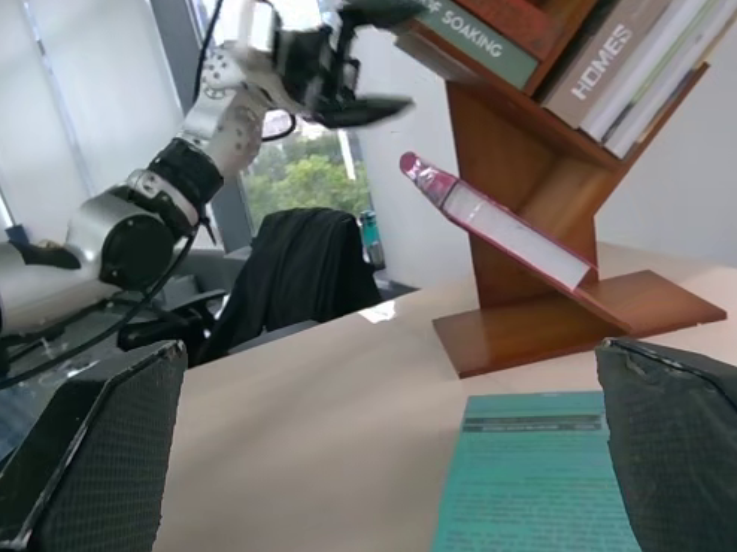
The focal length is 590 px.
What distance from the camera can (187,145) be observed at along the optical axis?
50.0 centimetres

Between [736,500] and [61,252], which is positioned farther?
[61,252]

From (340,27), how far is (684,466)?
1.676ft

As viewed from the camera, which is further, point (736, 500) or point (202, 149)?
point (202, 149)

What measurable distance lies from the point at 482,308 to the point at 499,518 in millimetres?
401

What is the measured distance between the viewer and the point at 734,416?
0.071 meters

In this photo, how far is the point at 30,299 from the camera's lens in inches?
15.97

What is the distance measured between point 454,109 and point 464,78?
8.7 cm

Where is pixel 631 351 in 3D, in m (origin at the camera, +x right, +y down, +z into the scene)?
(0.041, 0.012, 0.094)

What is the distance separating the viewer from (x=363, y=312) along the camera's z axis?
855mm

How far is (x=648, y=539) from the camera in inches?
3.37

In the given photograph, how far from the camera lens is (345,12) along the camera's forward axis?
0.528 meters

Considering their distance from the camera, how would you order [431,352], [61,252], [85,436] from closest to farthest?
[85,436], [61,252], [431,352]

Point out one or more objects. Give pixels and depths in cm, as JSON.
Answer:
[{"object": "book", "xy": [485, 224], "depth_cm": 51.2}]

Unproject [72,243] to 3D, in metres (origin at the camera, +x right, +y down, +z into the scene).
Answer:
(-0.231, -0.025, 0.448)

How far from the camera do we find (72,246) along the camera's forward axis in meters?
0.445

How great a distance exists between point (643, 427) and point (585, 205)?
0.537m

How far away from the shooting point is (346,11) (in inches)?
20.89
